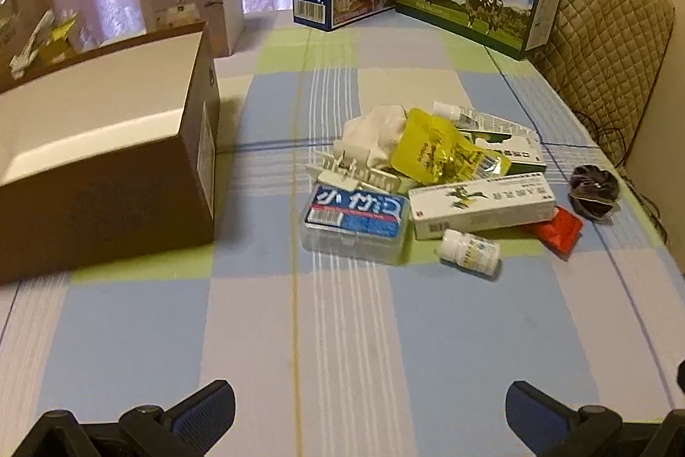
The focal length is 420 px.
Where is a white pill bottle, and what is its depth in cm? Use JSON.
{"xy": [473, 253], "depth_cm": 31.1}
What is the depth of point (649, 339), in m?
0.296
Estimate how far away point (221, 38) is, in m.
0.503
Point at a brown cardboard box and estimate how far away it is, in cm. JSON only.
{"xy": [85, 162], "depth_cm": 22.8}
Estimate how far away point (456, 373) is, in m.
0.276
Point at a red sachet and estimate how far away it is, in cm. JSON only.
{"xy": [560, 235], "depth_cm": 33.8}
